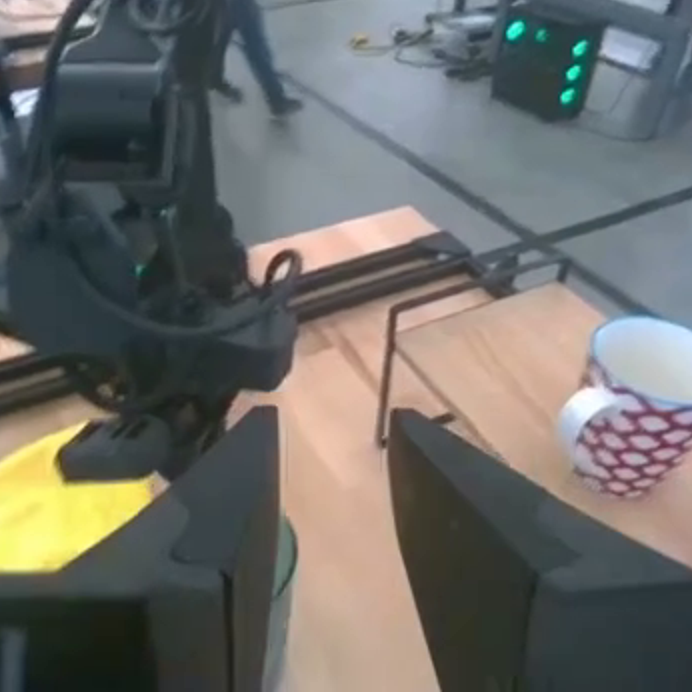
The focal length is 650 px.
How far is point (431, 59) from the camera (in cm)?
457.6
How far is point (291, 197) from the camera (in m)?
3.117
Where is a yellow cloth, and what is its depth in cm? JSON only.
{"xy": [21, 521], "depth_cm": 60.4}
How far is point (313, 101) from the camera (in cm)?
410.3
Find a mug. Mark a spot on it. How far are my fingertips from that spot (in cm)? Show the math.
Where the fingertips would meet: at (347, 441), depth ≈ 10.9 cm
Mug: at (657, 385), depth ≈ 41.1 cm
Forward = object depth - fingertip depth = 41.1 - 10.9 = 30.2 cm
Right of the fingertips ≈ 22.7 cm
Down from the fingertips ≈ 1.6 cm
Total distance = √(forward² + right² + down²) = √(30.2² + 22.7² + 1.6²) = 37.8 cm
